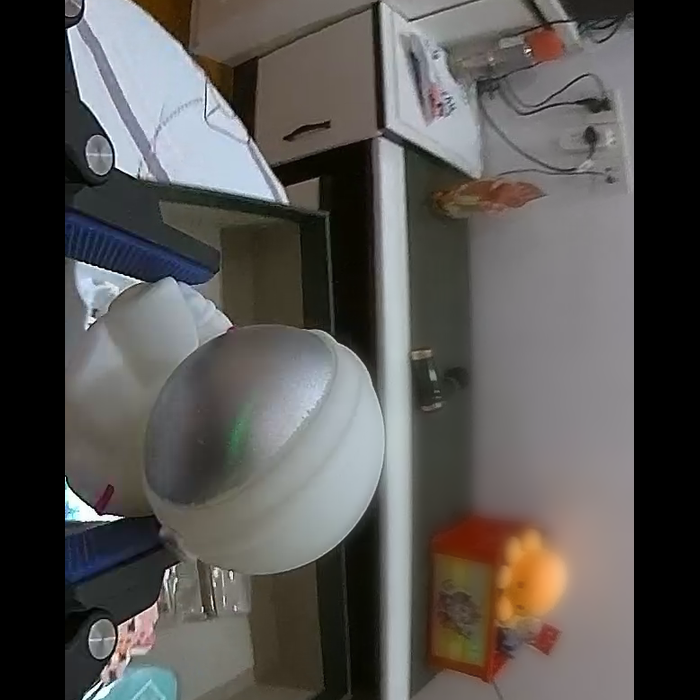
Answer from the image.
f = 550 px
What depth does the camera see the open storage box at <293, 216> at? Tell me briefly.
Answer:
10.6 inches.
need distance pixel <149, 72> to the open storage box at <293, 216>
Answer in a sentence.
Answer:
They're about 4.4 inches apart.
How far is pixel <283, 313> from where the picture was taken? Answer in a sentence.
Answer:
The camera is 11.4 inches from pixel <283, 313>.
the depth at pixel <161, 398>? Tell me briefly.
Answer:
Somewhere near 3.7 inches.
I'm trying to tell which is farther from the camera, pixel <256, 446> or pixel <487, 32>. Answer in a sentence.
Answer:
Pixel <487, 32> is further.
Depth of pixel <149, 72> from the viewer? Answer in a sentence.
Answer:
I'd say 9.8 inches.
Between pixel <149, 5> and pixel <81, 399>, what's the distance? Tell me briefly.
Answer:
Looks like 49.5 inches.
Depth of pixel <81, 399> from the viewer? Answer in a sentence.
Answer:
It's about 4.0 inches away.
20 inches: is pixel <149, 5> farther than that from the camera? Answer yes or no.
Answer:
Yes.
